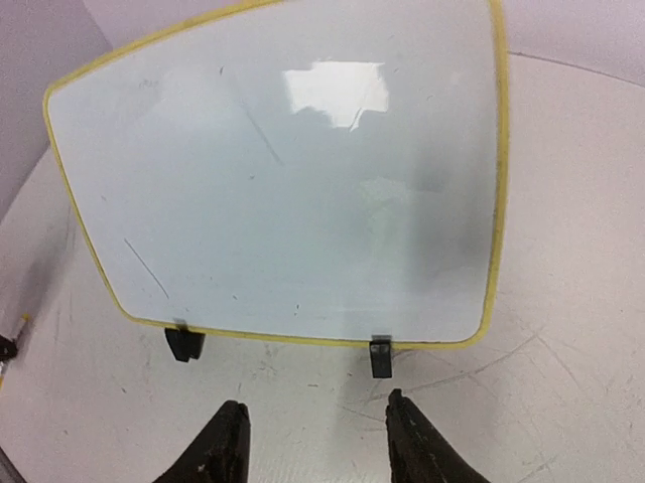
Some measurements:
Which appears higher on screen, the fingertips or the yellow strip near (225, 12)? the yellow strip near (225, 12)
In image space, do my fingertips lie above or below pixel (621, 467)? above
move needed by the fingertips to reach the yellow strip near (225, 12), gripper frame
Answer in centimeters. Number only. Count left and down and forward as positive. 4.7, -12.7, 12.0
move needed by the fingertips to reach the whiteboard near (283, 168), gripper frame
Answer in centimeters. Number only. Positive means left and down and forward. 1.9, -4.1, 12.2
